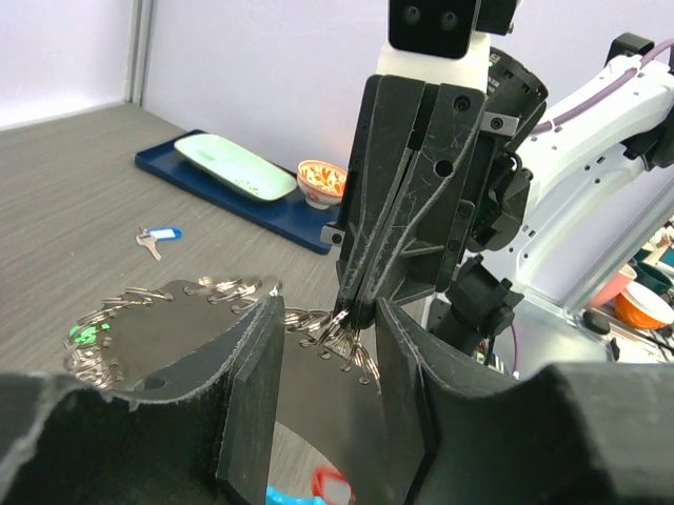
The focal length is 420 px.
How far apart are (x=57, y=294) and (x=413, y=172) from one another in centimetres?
42.5

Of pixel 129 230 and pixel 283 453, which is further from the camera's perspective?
pixel 129 230

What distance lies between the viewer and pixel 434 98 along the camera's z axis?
0.194 meters

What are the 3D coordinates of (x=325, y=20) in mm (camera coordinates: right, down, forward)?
(-21, -413, 723)

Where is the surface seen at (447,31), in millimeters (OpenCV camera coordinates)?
(52, -106, 194)

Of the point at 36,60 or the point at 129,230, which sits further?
the point at 36,60

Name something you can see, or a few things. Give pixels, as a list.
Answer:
- green tag [88, 336]

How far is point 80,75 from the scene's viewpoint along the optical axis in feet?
2.460

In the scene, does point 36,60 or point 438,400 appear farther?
point 36,60

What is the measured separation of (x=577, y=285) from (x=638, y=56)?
530mm

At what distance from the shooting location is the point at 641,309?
85.4 cm

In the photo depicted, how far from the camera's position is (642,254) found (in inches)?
39.20

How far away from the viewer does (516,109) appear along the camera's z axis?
0.857 ft

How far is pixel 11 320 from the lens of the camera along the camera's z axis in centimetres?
39.4

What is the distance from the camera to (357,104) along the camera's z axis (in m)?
0.773

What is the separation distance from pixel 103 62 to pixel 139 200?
1.218 ft

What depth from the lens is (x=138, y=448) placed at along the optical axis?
0.045m

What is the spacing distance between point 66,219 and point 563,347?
801 mm
